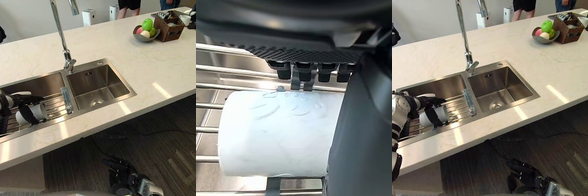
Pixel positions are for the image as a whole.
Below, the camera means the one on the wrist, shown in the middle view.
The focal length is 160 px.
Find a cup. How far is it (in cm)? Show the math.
Pixel: (277, 134)
Opposite edges: (280, 176), (281, 91)
Span in the image = √((281 - 280)² + (176 - 91)²) = 85 px
Physical span ≈ 6.8 cm
Distance = focal length × physical span / span in the image = 160 × 6.8 / 85 = 12.8 cm
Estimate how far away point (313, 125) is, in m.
0.12
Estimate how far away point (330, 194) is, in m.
0.07
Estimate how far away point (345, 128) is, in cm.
6.3
